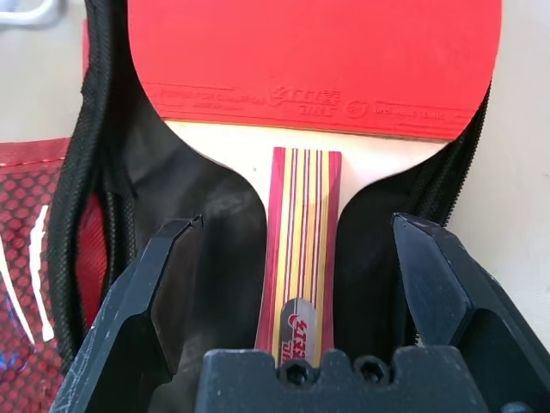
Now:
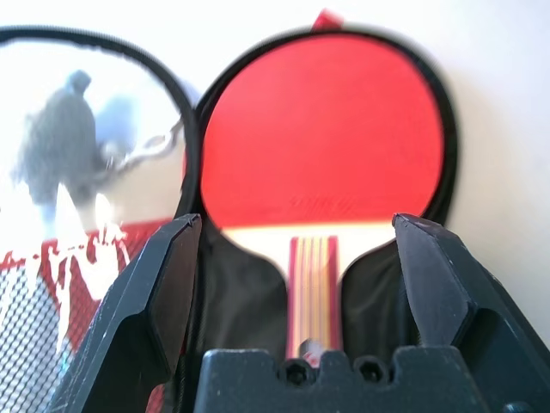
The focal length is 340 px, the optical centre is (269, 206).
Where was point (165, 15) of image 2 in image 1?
out of view
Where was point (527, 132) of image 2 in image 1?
out of view
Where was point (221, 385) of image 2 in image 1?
on the gripper
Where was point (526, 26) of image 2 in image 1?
out of view
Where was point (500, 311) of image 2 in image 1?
on the gripper
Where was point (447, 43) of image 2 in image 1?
out of view
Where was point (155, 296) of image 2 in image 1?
on the gripper
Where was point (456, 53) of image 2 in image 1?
out of view
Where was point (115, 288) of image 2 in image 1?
on the gripper
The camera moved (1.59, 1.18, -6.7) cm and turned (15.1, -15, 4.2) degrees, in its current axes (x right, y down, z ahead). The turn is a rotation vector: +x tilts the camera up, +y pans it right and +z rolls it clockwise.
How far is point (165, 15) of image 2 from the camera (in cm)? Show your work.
In image 1: out of view, so can't triangulate
Depth by eye ≈ 33.9 cm
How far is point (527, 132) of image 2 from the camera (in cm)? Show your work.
In image 1: out of view, so can't triangulate
Depth by eye ≈ 18.7 cm
